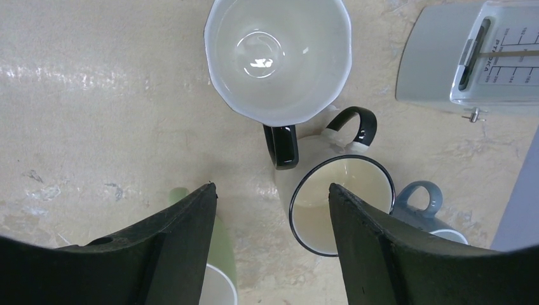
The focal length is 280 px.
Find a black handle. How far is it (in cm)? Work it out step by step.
Location: (281, 141)
Opposite edges: (267, 148), (296, 144)
Apparent span = √((296 − 267)² + (148 − 144)²) = 29 px
True span ≈ 2.0 cm
Distance = focal length × true span ÷ apparent span = 280 × 2.0 ÷ 29 = 19.3 cm
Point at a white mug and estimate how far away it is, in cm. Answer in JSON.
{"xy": [278, 41], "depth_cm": 25.4}
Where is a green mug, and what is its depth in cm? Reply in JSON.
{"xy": [219, 291], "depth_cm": 21.2}
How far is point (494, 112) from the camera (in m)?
0.239
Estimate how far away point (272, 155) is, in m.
0.186
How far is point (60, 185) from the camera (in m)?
0.258
